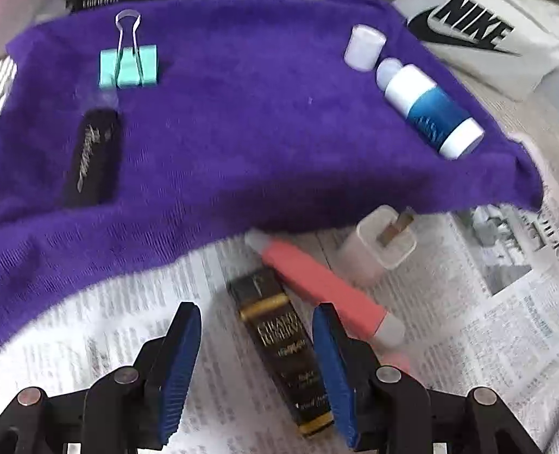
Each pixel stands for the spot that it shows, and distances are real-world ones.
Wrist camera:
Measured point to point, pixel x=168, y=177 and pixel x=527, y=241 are 10 inches apart.
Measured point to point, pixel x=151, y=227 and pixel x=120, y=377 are 3 inches apart.
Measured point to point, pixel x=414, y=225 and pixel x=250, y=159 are 4 inches apart.
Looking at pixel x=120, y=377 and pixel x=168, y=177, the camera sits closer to pixel x=120, y=377.
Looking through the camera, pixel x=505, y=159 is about 7 inches away.
